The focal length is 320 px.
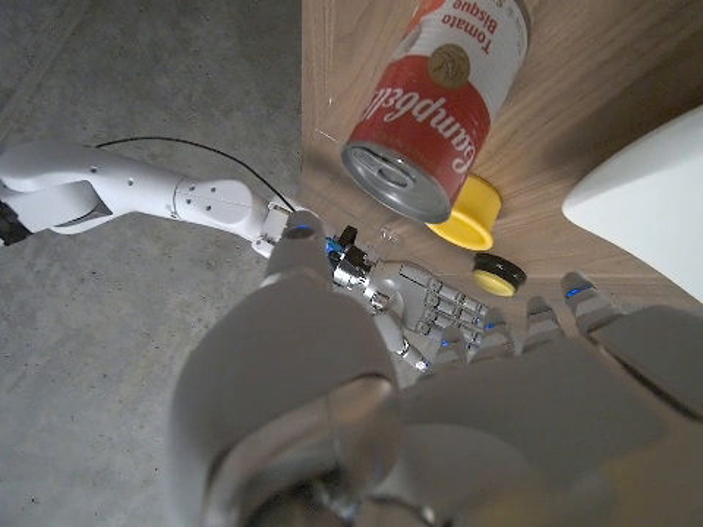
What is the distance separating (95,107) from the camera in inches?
37.77

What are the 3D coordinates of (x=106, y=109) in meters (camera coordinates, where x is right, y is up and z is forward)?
(-0.642, 0.374, 0.963)

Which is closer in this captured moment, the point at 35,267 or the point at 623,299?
the point at 623,299

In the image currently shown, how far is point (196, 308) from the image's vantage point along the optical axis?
3.150 feet

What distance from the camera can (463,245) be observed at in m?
0.368

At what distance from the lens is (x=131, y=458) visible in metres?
0.918

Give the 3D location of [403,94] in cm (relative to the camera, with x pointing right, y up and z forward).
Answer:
(2.5, 7.3, 15.5)

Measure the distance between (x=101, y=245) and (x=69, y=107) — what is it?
0.334 meters

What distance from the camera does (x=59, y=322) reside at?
2.985ft

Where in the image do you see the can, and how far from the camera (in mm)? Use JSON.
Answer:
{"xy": [434, 107], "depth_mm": 150}

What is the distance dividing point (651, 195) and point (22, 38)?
1332 millimetres

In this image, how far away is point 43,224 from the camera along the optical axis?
53.1 centimetres

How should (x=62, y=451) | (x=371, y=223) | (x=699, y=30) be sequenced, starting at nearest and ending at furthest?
(x=699, y=30)
(x=371, y=223)
(x=62, y=451)

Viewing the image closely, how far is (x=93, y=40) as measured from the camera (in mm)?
963

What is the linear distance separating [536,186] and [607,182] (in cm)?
8.1

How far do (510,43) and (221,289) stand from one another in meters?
0.940

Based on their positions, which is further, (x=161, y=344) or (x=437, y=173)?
(x=161, y=344)

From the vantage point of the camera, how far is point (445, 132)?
150 mm
